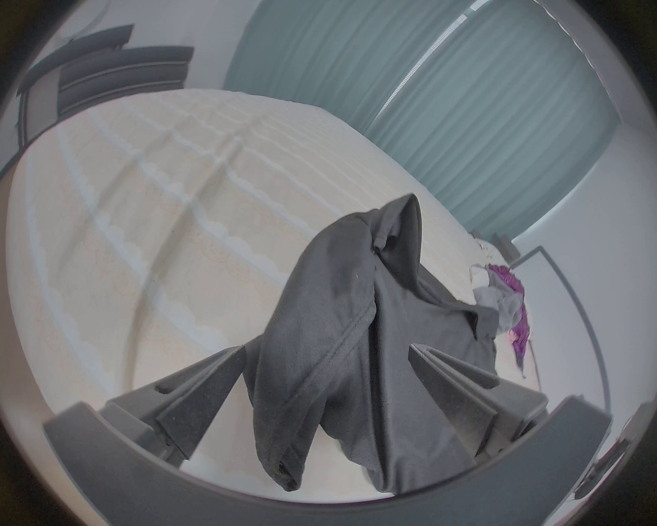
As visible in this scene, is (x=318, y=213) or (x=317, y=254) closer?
(x=317, y=254)

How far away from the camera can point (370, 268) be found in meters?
0.17

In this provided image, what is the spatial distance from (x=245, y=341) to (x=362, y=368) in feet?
0.31

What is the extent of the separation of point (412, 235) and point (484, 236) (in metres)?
1.83

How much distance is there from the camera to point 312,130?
0.47m

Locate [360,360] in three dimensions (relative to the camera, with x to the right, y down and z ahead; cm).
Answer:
(2.8, 8.2, 13.7)

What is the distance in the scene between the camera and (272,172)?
237 millimetres

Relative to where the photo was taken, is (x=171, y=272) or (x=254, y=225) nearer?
(x=171, y=272)

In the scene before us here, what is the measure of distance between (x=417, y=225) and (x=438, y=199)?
1.51 m

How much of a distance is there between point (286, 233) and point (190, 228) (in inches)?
3.73

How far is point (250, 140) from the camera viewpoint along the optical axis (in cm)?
25.8

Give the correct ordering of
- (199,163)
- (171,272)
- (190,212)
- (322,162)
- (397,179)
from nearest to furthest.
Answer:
1. (171,272)
2. (190,212)
3. (199,163)
4. (322,162)
5. (397,179)

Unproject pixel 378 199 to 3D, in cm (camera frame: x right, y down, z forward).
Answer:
(11.6, -14.7, 38.9)

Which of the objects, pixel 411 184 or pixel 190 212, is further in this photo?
pixel 411 184

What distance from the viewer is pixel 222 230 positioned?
14.8cm

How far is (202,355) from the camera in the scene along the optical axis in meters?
0.09

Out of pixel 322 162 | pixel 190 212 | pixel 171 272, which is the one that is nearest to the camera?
pixel 171 272

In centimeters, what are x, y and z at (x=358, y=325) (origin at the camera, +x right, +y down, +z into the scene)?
(2.5, 5.1, 14.0)

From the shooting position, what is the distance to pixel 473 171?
3.507 ft

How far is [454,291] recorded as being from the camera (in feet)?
1.13

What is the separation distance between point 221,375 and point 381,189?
0.49 meters

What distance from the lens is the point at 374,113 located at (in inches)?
43.02

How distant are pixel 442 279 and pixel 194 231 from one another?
421 millimetres
